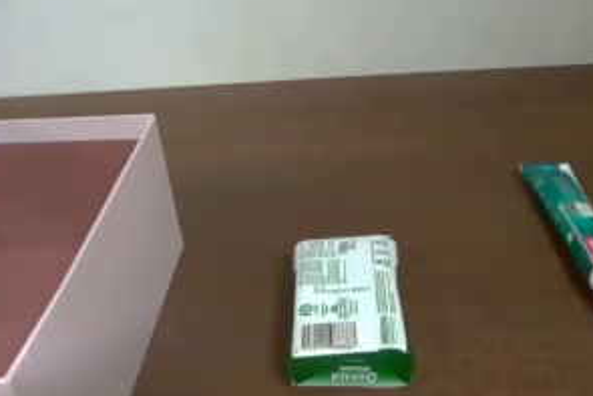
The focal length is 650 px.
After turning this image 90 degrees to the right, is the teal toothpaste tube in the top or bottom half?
Bottom
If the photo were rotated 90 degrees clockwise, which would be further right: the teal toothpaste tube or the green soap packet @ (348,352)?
The teal toothpaste tube
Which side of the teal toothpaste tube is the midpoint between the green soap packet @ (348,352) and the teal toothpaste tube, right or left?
Left
